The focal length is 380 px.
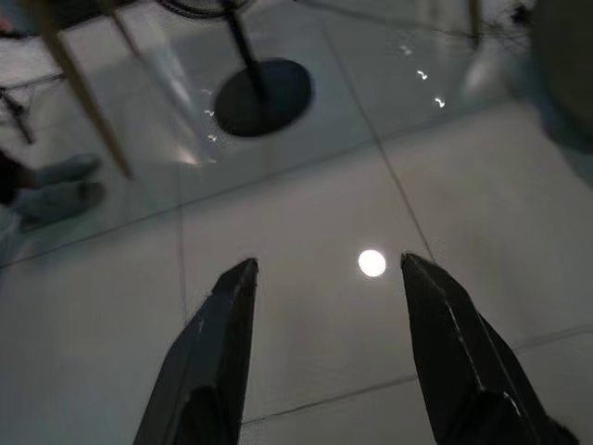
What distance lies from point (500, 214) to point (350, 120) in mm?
446

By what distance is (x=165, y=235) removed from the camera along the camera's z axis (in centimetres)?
97.9

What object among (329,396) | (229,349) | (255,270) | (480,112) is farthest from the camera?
(480,112)

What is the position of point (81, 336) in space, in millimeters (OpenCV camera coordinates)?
(-517, 268, 889)

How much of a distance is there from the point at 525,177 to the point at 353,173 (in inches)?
15.13

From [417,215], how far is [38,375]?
93.8 centimetres

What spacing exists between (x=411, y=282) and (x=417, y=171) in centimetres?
85.0

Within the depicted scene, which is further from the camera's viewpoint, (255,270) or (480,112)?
(480,112)

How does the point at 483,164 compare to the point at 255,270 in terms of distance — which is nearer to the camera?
the point at 255,270

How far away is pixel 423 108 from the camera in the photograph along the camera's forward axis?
39.04 inches

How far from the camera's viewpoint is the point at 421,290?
0.095 metres

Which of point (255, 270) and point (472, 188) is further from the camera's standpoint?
point (472, 188)

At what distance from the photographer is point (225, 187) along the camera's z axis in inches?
39.97

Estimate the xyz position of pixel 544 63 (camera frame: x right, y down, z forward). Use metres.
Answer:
(0.537, -0.350, 0.841)

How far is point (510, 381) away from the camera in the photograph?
68 millimetres

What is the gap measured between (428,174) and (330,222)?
0.846ft

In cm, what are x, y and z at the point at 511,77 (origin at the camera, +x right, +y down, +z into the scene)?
(53.7, -36.8, 96.9)

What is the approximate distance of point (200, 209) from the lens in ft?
3.272

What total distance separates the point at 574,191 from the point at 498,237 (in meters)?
0.197

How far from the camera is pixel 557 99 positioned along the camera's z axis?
854 millimetres

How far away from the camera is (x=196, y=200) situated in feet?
3.335

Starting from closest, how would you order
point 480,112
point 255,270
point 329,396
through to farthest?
point 255,270 → point 329,396 → point 480,112

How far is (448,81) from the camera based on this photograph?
3.332 ft
